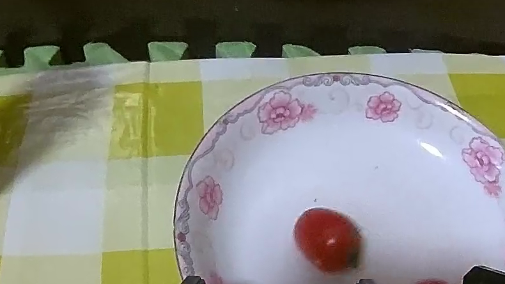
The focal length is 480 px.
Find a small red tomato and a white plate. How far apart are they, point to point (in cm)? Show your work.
Small red tomato: at (328, 238), depth ≈ 21.6 cm
White plate: at (438, 198), depth ≈ 24.8 cm
Difference across the image ≈ 6.5 cm
Depth difference = 24.8 − 21.6 = 3.2 cm
Distance = √(difference across the image² + depth difference²) = √(6.5² + 3.2²) = 7.2 cm
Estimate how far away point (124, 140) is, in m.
0.26
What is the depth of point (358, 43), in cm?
32.1
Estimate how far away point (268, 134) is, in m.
0.25
